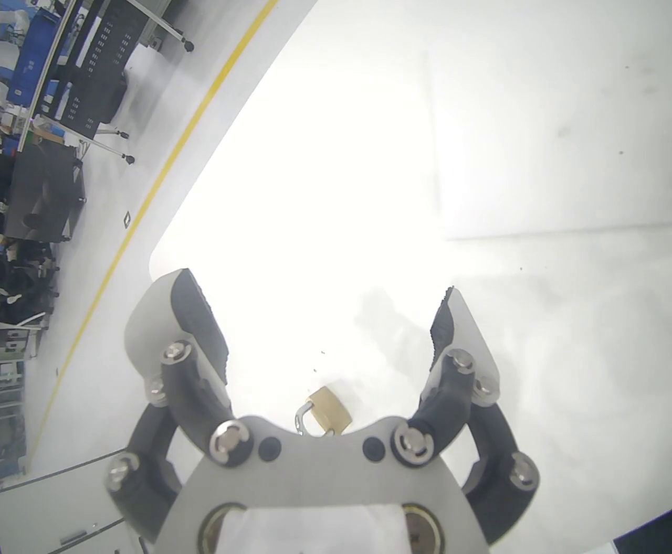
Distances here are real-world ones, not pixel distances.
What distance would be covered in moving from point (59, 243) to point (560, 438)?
16.401 feet

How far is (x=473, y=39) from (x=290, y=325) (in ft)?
1.109

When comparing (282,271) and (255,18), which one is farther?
(255,18)

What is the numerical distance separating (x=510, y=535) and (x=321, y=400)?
0.193 metres

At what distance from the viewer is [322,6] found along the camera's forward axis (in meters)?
0.300

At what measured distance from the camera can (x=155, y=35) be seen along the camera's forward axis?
2.079 metres

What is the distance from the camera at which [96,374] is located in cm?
223.3

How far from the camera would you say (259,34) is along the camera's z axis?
1395mm

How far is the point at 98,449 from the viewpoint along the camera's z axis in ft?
6.962

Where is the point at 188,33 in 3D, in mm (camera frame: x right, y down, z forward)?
(-1100, -1940, 1843)

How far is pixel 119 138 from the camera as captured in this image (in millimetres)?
2372

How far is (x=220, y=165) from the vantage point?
1.238ft

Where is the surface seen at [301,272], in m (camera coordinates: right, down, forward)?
(-0.030, -0.006, 0.293)

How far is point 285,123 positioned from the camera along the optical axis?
0.317 metres

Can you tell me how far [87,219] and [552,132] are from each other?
379.0 centimetres

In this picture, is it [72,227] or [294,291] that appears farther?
[72,227]

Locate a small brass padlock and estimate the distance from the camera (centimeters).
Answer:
[327,415], 23.5 centimeters

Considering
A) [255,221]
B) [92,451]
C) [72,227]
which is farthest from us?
[72,227]
